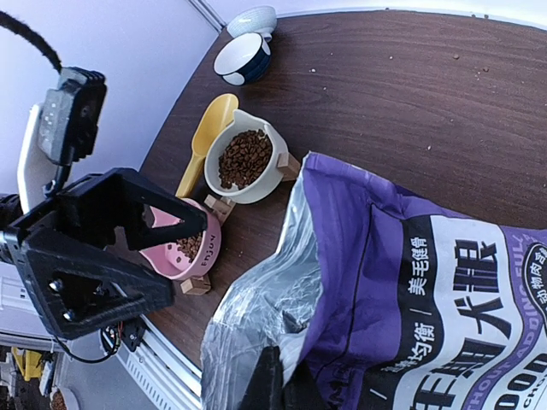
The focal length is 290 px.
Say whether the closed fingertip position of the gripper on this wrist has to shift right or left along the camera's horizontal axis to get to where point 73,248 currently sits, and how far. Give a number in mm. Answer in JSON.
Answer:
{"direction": "left", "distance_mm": 101}

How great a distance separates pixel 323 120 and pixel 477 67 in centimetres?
25.7

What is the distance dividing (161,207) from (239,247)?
23.1cm

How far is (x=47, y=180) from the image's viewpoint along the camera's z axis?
14.4 centimetres

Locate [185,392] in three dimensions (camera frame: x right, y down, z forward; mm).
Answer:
(-145, 300, 376)

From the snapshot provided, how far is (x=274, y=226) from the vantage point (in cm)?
40.3

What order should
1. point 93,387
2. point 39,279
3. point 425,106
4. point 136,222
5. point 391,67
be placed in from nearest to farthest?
point 39,279 < point 136,222 < point 425,106 < point 391,67 < point 93,387

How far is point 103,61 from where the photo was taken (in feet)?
1.751

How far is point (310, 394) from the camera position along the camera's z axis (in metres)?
0.063

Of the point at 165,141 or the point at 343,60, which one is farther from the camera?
the point at 165,141

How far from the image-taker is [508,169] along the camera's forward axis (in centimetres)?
27.0

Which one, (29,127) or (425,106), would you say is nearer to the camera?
(29,127)

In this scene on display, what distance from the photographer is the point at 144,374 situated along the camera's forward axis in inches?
16.81

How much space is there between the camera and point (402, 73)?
386mm

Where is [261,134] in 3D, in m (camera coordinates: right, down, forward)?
(-0.025, -0.104, 0.433)

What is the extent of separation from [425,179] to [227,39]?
0.608 m

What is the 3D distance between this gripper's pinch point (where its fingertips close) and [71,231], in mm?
154

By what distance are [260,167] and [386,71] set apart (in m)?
0.250

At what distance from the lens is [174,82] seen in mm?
701

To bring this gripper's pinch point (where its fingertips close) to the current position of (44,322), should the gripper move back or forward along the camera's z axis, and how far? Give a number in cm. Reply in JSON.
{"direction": "forward", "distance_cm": 2.4}

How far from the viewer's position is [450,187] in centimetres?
30.3

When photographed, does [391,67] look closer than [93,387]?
Yes

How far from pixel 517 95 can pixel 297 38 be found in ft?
1.382

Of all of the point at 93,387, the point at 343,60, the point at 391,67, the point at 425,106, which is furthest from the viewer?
the point at 93,387

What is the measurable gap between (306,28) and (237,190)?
380 mm

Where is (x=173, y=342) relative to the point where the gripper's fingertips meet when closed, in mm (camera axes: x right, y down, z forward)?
(-175, 176, 330)

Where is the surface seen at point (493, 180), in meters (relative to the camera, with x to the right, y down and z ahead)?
(0.256, -0.026, 0.278)
